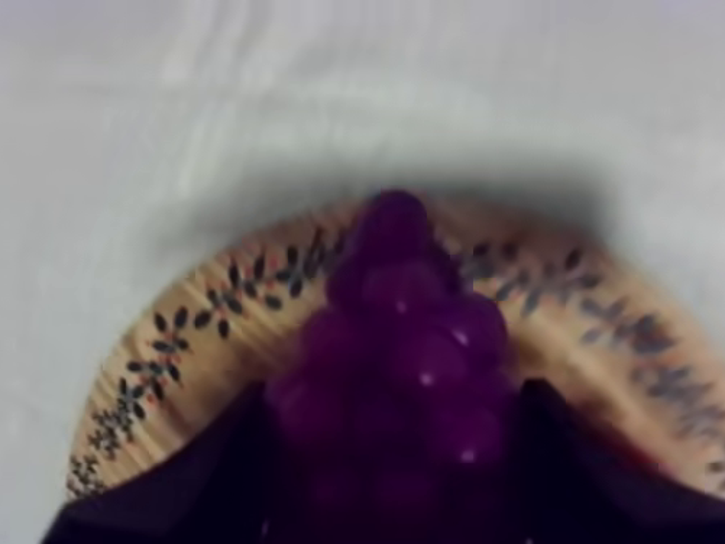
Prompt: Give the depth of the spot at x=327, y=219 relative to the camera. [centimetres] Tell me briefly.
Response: The camera is separated from the spot at x=327, y=219 by 20.0 cm.

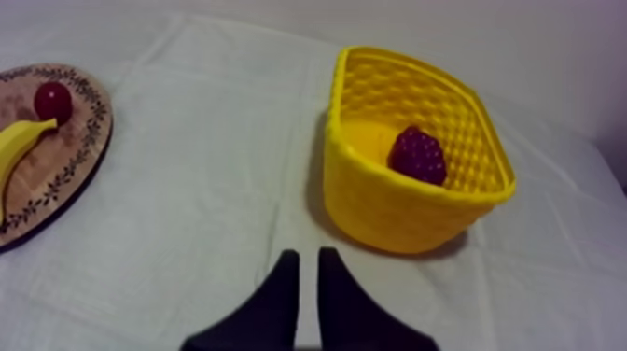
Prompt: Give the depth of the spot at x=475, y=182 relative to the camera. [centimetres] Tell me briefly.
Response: The camera is separated from the spot at x=475, y=182 by 35.8 cm.

